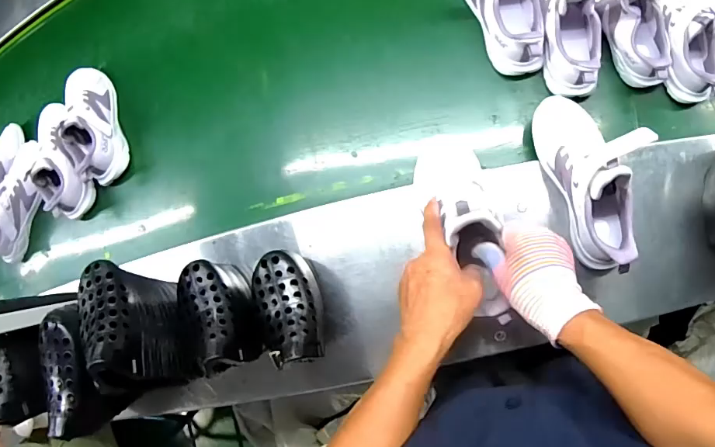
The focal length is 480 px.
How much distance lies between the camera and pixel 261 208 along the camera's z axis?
0.659m

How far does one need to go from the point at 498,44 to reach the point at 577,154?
0.185 m

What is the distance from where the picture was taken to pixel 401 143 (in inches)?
24.79

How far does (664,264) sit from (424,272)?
13.61 inches

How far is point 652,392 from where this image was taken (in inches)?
12.18

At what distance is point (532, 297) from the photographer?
437 millimetres

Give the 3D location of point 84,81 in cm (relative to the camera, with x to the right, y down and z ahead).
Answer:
(-46.9, -24.4, 68.0)

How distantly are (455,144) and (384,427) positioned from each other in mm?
375

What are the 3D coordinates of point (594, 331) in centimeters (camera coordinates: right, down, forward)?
(20.8, 9.5, 37.7)

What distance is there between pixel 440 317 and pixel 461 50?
38.4 cm

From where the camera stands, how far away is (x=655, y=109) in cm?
57.4

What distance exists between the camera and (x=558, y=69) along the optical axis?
565 millimetres

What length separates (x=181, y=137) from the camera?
0.707m

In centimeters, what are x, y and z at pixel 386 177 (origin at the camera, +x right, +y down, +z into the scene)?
(3.8, -6.2, 63.9)

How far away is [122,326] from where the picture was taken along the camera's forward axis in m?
0.444

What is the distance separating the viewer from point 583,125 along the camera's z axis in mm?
522
